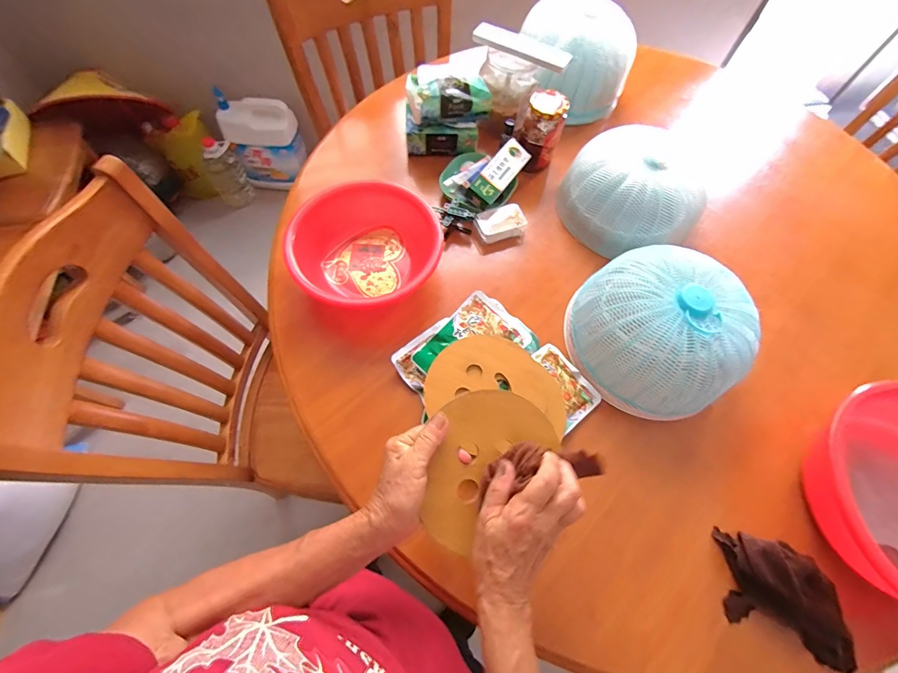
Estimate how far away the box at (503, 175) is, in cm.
68.7
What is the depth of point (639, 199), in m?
0.61
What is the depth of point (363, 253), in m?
0.58
